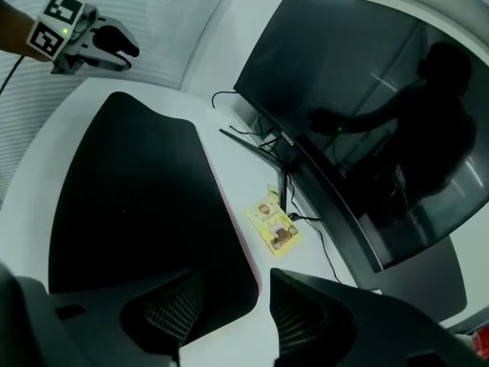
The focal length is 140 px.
How long do you think the small yellow card seen at (271, 222) is? [inches] Answer: 3.9
